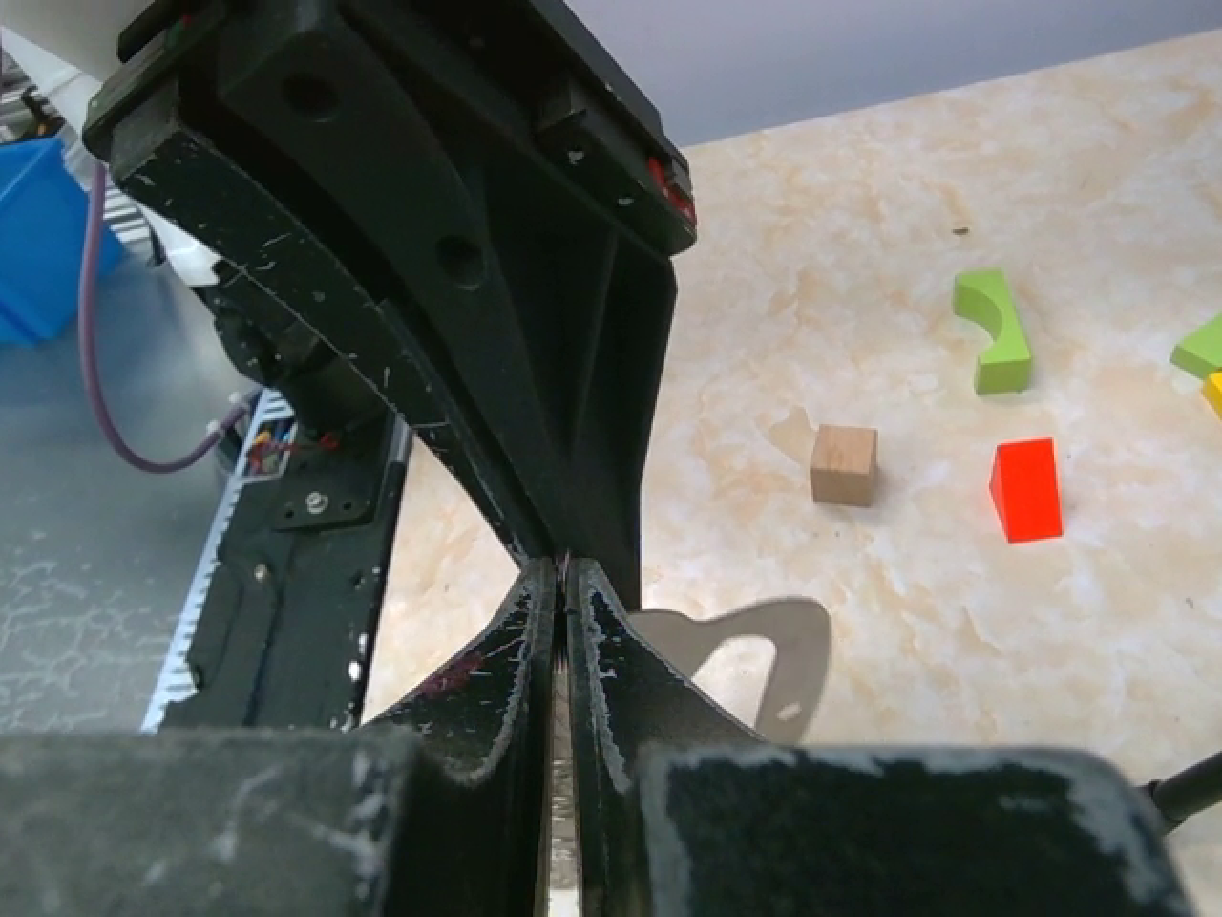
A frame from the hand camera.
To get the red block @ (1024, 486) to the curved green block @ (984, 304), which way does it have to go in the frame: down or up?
up
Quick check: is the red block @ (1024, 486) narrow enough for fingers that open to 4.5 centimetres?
Yes.
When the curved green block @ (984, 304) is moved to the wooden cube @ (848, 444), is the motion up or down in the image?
down
